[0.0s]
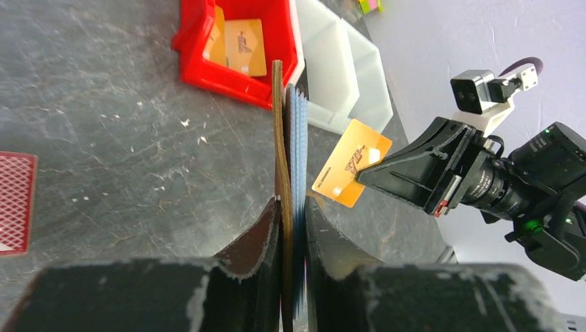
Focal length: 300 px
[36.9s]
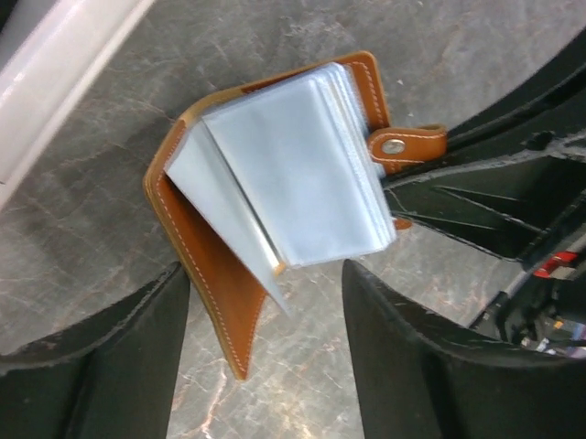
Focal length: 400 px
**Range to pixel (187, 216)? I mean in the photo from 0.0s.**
About 285 millimeters.

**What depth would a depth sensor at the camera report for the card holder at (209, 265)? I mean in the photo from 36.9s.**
About 149 millimeters.

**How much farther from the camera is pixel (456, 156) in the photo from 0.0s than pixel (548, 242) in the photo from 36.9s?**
129 millimeters.

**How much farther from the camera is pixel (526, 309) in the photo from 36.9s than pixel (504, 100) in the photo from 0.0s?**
93 millimeters.

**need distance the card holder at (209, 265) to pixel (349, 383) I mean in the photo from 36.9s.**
About 173 millimeters.

